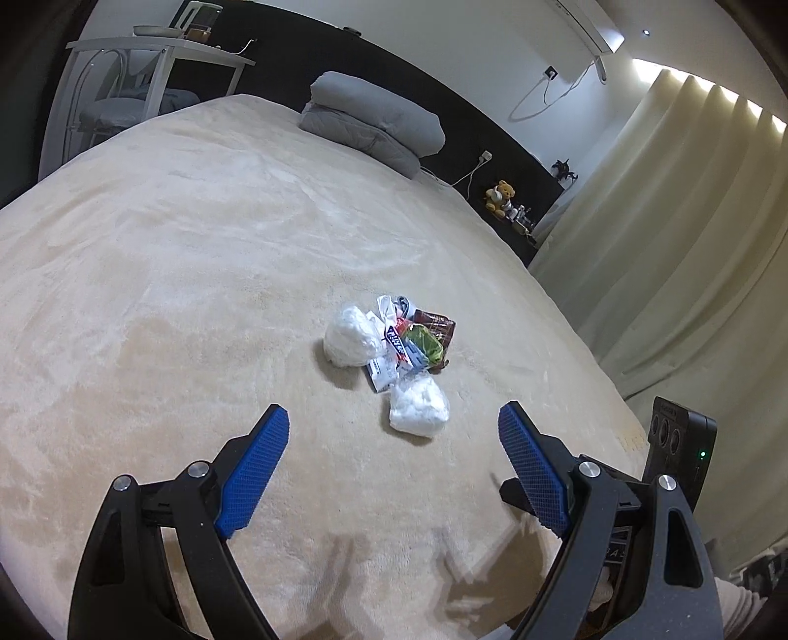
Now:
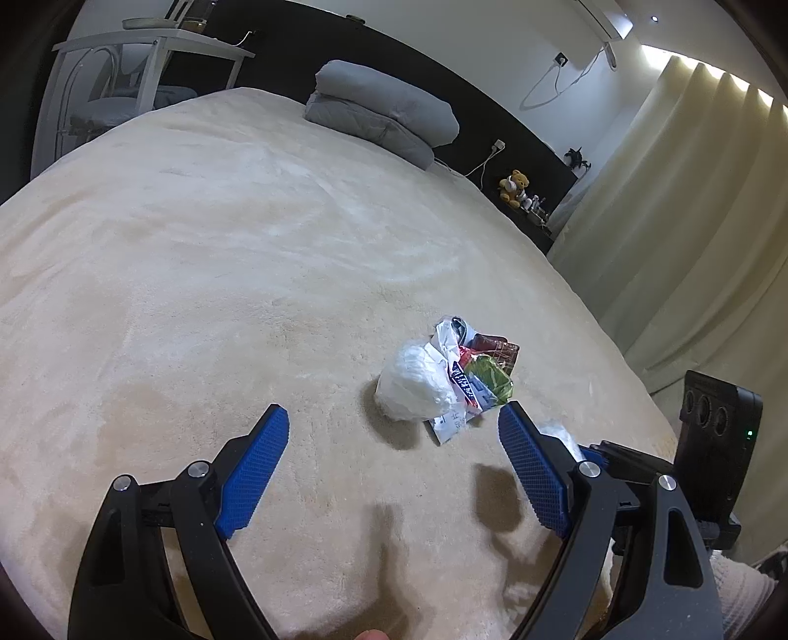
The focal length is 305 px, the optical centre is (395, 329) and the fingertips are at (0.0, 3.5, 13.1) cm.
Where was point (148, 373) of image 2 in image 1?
[161, 313]
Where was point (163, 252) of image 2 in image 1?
[172, 237]
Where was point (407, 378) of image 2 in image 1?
[343, 326]
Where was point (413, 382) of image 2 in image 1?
[347, 329]
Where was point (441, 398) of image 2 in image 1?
[366, 341]
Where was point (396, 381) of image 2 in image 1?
[336, 330]
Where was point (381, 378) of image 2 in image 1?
[327, 330]
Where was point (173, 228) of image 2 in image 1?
[179, 219]
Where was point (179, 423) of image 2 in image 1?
[180, 343]
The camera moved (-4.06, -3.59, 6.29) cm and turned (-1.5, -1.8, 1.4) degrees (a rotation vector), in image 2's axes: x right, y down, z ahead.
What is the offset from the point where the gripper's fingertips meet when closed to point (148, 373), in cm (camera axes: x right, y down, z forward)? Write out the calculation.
Same point in image 1: (161, 313)
Lens distortion: too large to triangulate
Depth ~ 12.1 cm
Right of the camera ~ -13.1 cm
Down from the camera ~ 2.4 cm
Offset = (right, down, depth) - fingertips = (-13.1, 2.4, 12.1) - (0.0, 3.5, 13.1) = (-13.1, -1.1, -1.0) cm
Between the fingers? no
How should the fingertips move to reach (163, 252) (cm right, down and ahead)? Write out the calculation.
Same point in image 1: (172, 237)
Lens distortion: too large to triangulate
Depth ~ 18.6 cm
Right of the camera ~ -18.6 cm
Down from the camera ~ -6.1 cm
Offset = (right, down, depth) - fingertips = (-18.6, -6.1, 18.6) - (0.0, 3.5, 13.1) = (-18.6, -9.6, 5.5) cm
Between the fingers? no
